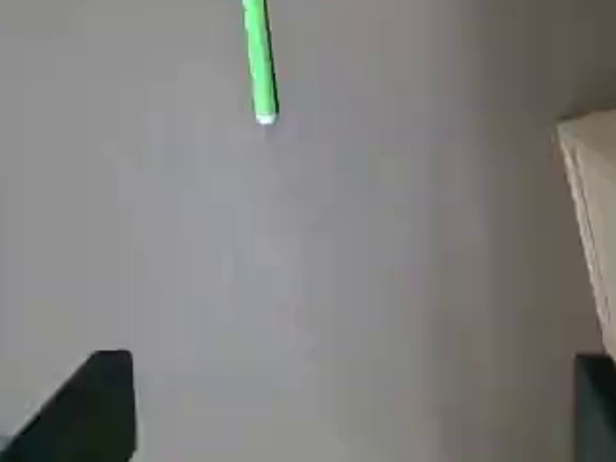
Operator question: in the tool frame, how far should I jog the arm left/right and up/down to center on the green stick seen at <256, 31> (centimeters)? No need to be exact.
left 10 cm / up 7 cm

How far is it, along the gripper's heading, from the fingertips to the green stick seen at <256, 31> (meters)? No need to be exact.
about 0.42 m

